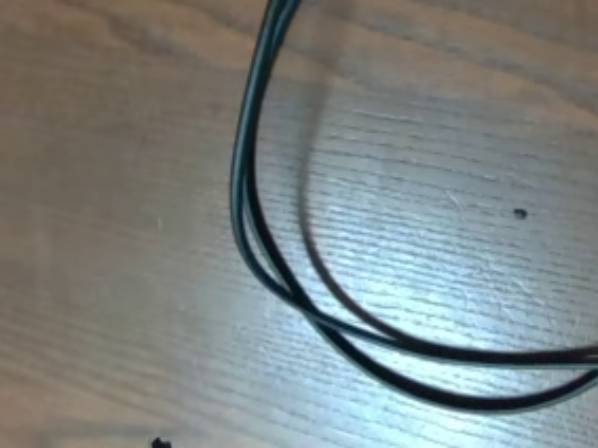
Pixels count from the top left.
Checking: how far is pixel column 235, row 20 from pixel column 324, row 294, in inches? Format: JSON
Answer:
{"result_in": 4.6}
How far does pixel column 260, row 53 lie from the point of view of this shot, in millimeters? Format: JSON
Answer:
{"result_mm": 265}
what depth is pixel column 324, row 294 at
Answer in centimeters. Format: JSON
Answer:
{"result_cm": 29.4}
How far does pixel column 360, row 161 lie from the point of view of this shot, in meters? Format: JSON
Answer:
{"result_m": 0.269}
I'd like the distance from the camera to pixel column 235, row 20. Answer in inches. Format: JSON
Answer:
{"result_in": 10.6}
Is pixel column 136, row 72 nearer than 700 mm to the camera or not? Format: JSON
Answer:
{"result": true}
